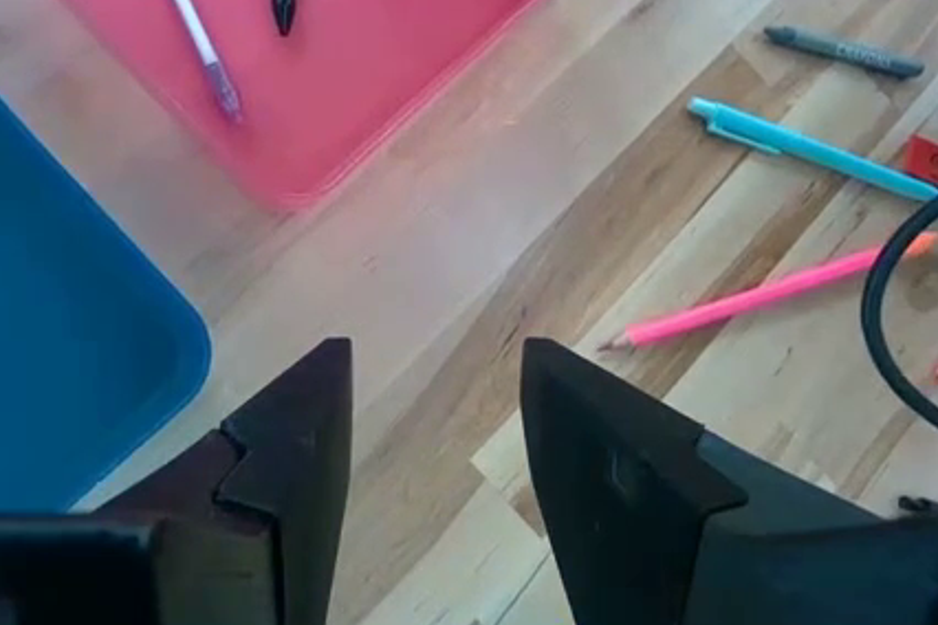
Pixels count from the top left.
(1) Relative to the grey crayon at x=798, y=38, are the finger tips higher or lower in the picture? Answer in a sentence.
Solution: In the picture, the finger tips appear lower than the grey crayon at x=798, y=38.
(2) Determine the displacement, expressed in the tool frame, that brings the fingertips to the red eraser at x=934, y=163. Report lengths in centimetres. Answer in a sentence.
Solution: In the end effector's own frame, reaching the red eraser at x=934, y=163 takes a move of 26.4 cm right, 2.4 cm down and 25.0 cm forward.
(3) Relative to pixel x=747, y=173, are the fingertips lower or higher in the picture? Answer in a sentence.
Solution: The fingertips are lower in the picture.
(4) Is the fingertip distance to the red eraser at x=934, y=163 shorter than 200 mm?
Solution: no
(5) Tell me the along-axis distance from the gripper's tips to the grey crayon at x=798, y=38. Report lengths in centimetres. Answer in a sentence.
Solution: Along the tool axis, the grey crayon at x=798, y=38 sits beyond the tool tip by 26.5 cm.
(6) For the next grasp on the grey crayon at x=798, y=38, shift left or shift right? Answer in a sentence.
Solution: Relative to my fingers, the grey crayon at x=798, y=38 is on my right.
